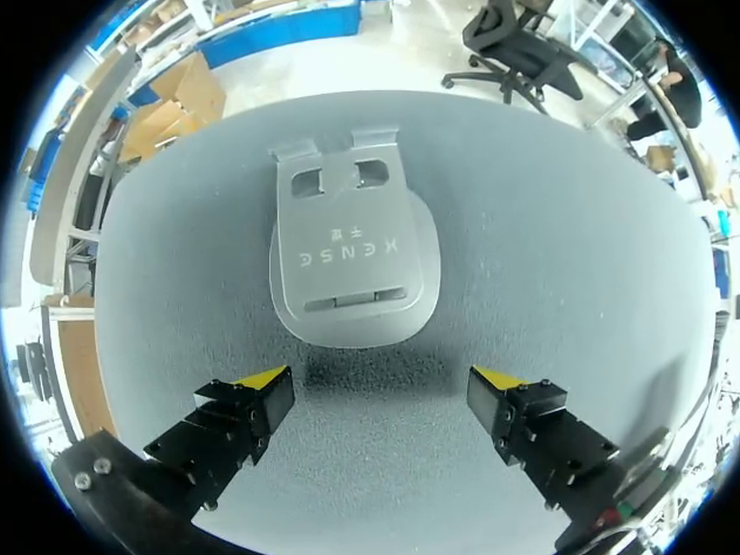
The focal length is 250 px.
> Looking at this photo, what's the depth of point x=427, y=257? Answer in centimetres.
Approx. 12 centimetres
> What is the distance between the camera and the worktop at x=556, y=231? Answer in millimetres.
Approx. 122 millimetres
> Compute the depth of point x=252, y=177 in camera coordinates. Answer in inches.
Approx. 5 inches
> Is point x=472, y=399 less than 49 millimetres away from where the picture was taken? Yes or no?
No
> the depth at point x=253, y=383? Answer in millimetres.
Approx. 85 millimetres
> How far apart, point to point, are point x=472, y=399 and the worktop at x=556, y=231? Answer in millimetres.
Approx. 116 millimetres
